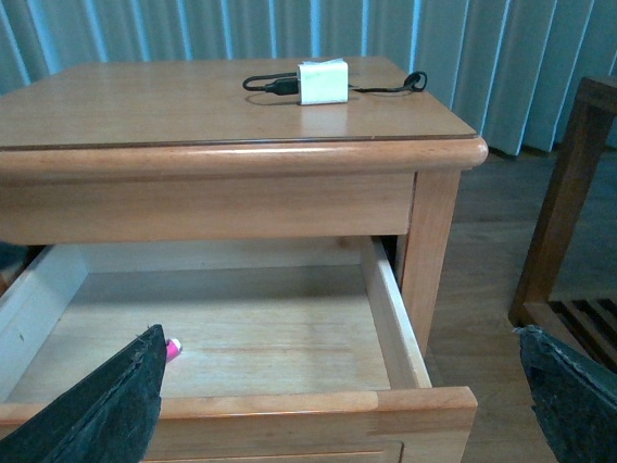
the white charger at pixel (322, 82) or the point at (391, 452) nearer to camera point at (391, 452)
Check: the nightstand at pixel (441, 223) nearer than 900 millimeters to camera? yes
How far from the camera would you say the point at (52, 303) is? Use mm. 438
